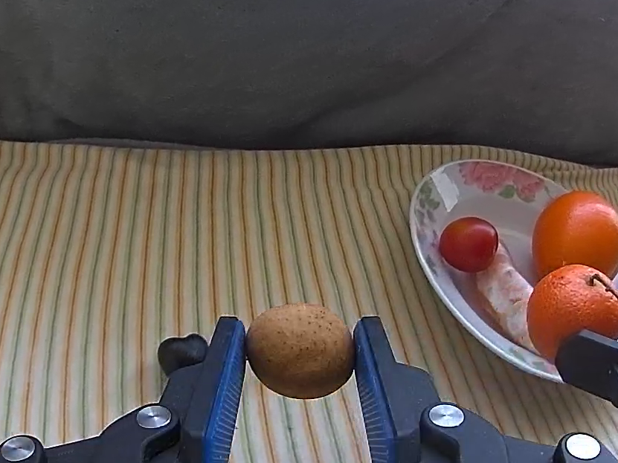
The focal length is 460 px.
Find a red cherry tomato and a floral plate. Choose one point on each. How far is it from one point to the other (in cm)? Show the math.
Red cherry tomato: pixel (467, 243), depth ~ 23.6 cm
Floral plate: pixel (509, 196), depth ~ 30.7 cm
Gap in the image plane ~ 6.7 cm
Depth gap = 30.7 - 23.6 = 7.1 cm
Distance = sqrt(gap in the image plane**2 + depth gap**2) = sqrt(6.7**2 + 7.1**2) = 9.8 cm
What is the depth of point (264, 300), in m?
0.230
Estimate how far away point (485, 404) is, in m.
0.203
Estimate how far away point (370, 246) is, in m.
0.270
